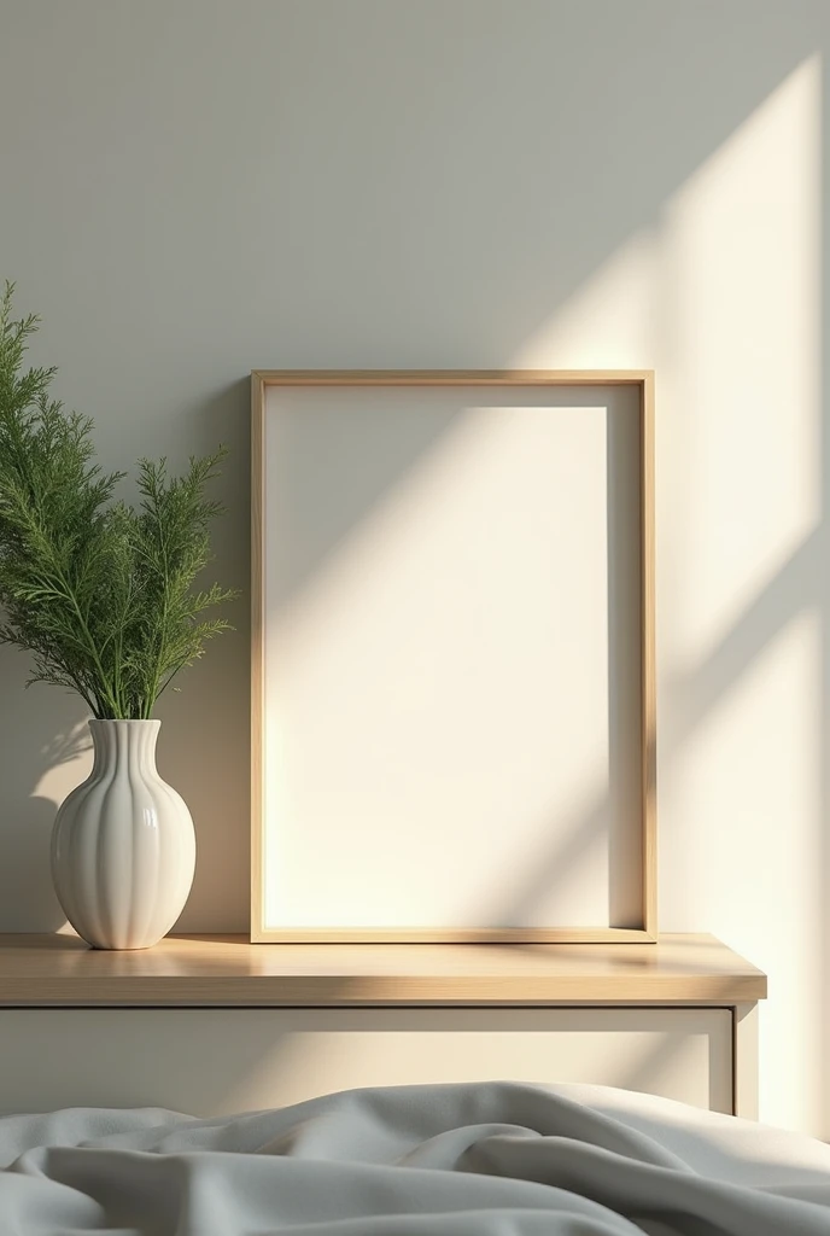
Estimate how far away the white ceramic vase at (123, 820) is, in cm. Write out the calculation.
Opposite edges: (123, 720), (123, 951)
Actual size ≈ 32.4 cm
Size in the image = 951 - 720 = 231 px
Focal length ≈ 1260 px
Depth = focal length · actual size / size in the image = 1260 · 32.4 / 231 = 176.7 cm
